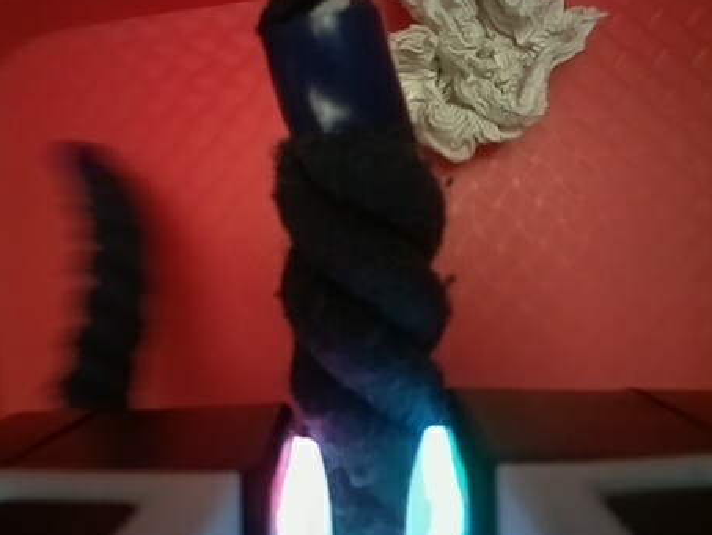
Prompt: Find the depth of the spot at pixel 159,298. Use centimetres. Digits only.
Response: 16.0

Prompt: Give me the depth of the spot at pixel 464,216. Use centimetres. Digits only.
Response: 15.1

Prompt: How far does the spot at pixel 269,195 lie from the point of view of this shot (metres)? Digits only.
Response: 0.155

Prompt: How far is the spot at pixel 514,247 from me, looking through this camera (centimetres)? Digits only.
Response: 15.0

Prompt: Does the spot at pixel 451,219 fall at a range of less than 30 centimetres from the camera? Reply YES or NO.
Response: YES

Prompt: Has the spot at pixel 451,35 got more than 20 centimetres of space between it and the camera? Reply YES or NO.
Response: NO

